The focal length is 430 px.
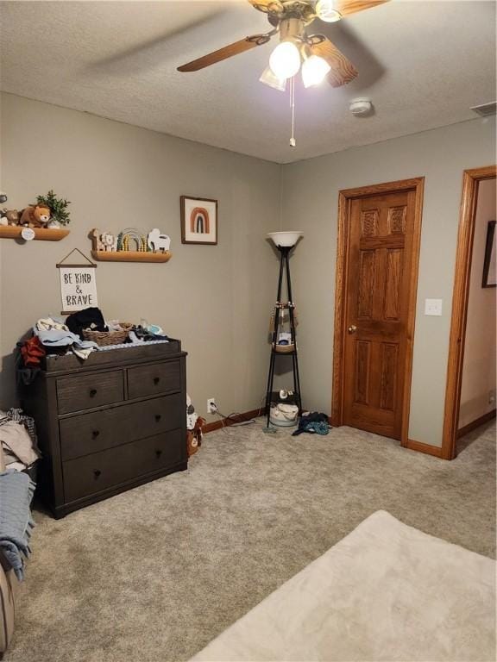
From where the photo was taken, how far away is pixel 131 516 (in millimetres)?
2555

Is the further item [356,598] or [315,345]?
[315,345]

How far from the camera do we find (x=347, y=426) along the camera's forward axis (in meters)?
4.09

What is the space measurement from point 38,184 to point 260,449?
99.0 inches

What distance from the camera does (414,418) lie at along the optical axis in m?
3.52

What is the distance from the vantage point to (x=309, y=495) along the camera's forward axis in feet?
9.24

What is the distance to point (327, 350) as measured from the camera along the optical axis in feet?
13.4

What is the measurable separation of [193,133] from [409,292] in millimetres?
2109

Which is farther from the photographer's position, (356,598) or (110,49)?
(110,49)

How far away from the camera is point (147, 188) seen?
10.8 feet

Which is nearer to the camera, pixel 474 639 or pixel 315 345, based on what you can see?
pixel 474 639

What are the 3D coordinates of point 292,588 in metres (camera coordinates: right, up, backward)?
(0.12, -0.72, -1.20)

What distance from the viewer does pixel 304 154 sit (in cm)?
391

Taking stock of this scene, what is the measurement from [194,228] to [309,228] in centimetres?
115

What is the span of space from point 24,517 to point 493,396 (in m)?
4.22

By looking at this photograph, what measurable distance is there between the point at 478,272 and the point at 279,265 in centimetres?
180

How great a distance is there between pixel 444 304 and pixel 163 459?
2369mm

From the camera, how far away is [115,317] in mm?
3197

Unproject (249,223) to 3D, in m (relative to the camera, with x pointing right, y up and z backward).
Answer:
(0.01, 1.01, -4.05)

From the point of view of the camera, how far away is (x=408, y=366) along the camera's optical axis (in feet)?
11.5

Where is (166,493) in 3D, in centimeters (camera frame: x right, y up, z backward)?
(-54, -106, -282)

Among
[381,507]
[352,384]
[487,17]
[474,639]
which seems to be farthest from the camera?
[352,384]

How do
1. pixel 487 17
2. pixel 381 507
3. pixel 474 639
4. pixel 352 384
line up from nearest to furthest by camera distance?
1. pixel 474 639
2. pixel 487 17
3. pixel 381 507
4. pixel 352 384
